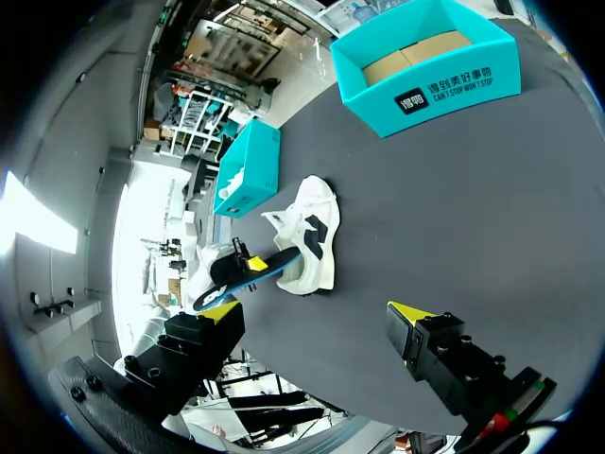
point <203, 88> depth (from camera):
2.23 m
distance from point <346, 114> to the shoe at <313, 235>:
0.35 m
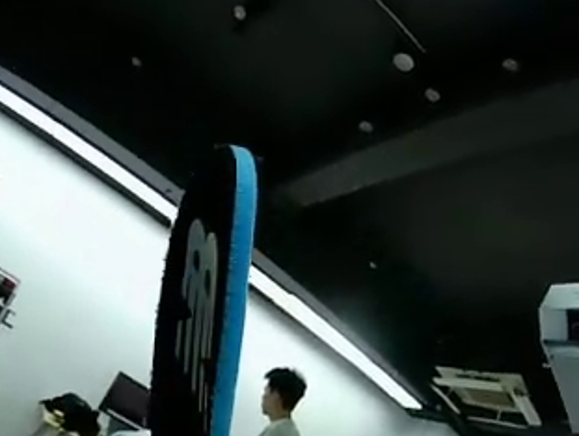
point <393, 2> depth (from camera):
1.85 m
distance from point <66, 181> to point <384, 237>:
2.76 m
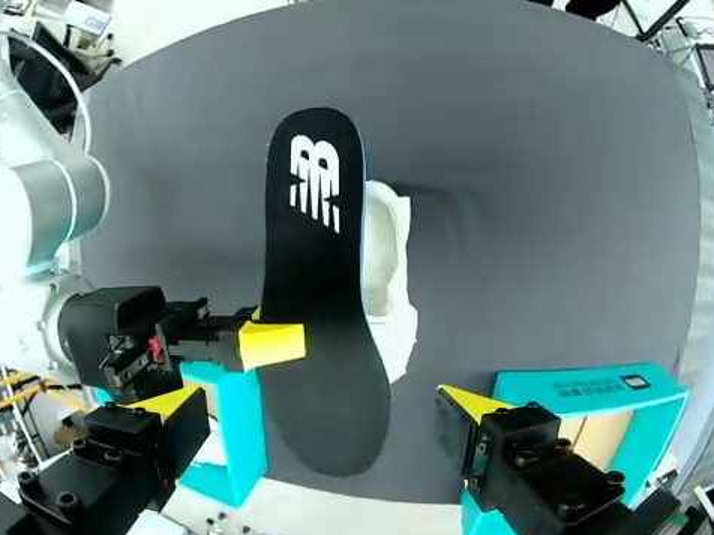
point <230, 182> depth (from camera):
0.51 m
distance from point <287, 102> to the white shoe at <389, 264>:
0.32 m
